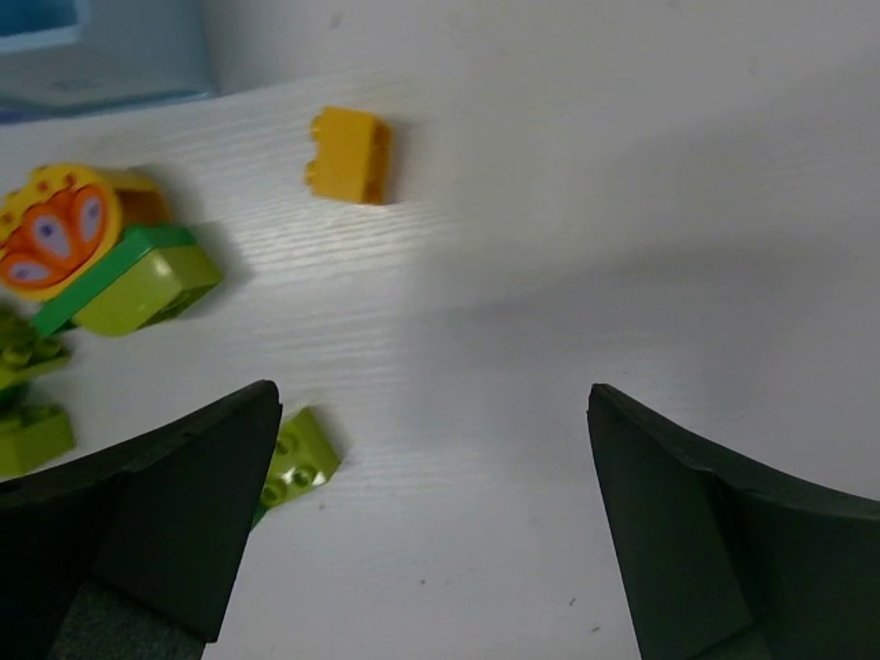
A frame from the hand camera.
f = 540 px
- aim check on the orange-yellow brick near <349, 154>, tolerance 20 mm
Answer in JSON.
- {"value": false}
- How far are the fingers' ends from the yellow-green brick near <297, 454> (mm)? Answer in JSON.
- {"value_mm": 104}
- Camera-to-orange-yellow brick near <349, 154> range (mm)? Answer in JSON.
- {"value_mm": 190}
